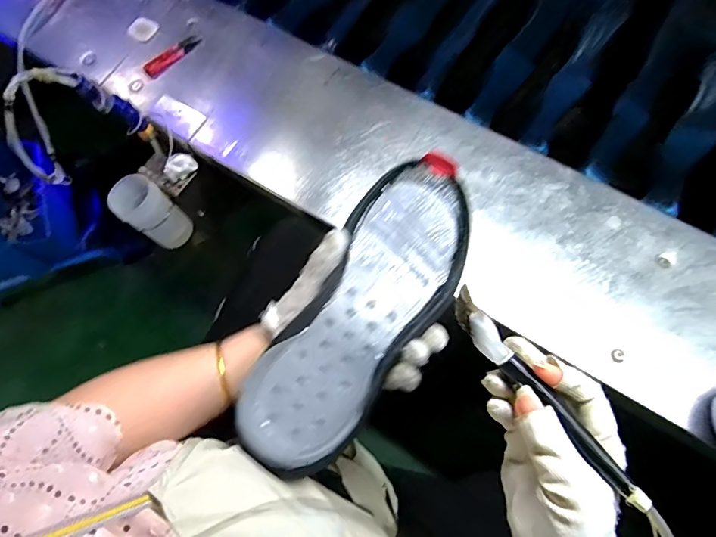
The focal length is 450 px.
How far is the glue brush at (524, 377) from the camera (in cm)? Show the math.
Edge pixels: (456, 297), (642, 512)
True size across the line of sight ≈ 17.7 cm
Apparent size = sqrt((642 - 456)^2 + (512 - 297)^2) = 284 px
Depth = focal length * true size / apparent size = 450 * 17.7 / 284 = 28.0 cm
